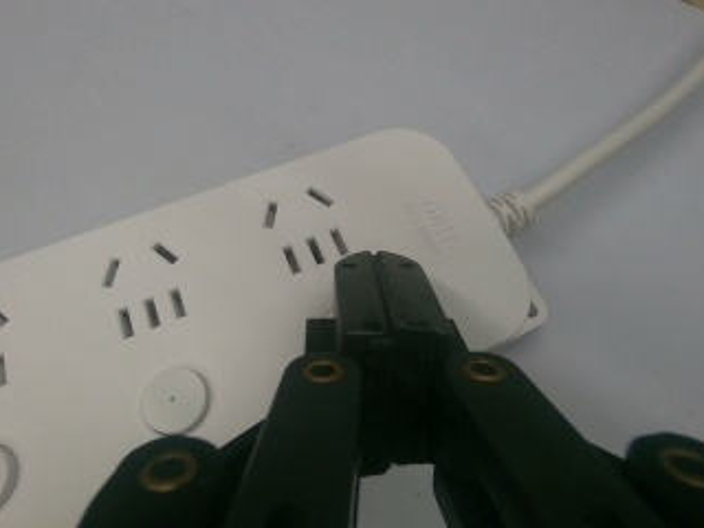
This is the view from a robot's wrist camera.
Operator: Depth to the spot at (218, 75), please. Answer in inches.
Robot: 7.4
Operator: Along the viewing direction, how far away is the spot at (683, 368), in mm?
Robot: 146
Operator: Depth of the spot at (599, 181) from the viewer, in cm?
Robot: 17.4
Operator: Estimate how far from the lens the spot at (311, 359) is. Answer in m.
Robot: 0.074
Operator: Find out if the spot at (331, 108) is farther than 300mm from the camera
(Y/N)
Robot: N
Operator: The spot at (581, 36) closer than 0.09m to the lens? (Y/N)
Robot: N
